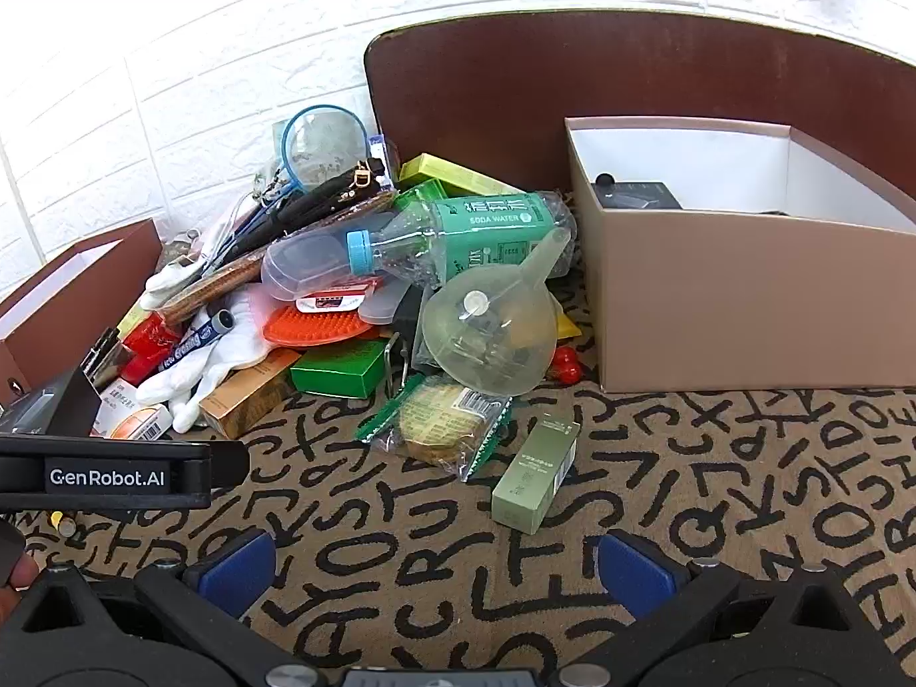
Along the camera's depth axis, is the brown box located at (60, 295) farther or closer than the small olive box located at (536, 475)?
farther
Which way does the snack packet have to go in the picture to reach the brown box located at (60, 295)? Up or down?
up
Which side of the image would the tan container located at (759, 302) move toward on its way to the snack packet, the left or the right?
left
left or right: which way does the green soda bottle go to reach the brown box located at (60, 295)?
left
